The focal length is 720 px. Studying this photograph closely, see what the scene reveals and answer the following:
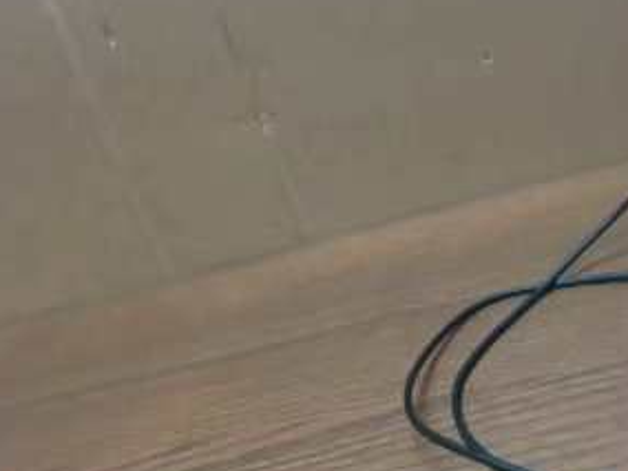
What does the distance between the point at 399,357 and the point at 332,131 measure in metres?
0.235

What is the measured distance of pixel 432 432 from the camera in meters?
0.368

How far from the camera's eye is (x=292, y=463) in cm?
39.3

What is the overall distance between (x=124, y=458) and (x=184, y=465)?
0.053 metres

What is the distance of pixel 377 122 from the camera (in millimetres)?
604

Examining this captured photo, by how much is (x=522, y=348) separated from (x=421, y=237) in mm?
191

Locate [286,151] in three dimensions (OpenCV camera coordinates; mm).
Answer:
(-23, -73, 628)

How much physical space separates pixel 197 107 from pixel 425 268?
24.3cm

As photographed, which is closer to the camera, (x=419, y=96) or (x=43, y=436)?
(x=43, y=436)

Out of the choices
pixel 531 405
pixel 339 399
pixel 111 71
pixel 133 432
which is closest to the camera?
pixel 531 405

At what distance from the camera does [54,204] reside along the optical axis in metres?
0.686

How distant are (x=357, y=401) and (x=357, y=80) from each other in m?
0.283

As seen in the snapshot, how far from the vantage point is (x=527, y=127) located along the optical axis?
1.923 feet

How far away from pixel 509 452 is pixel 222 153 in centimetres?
38.6

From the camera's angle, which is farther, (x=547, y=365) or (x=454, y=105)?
(x=454, y=105)

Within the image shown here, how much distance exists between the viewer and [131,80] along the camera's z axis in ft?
2.048

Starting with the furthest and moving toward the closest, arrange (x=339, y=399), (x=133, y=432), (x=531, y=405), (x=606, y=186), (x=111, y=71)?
(x=111, y=71), (x=606, y=186), (x=133, y=432), (x=339, y=399), (x=531, y=405)

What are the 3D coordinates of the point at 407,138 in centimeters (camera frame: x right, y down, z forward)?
(8.0, -8.1, 60.6)

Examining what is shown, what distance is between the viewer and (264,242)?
66.8 cm

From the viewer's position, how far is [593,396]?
358 mm

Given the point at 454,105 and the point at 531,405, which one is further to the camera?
the point at 454,105

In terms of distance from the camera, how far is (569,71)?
56.3 centimetres

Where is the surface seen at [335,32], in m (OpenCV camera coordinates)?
(0.018, -0.163, 0.580)
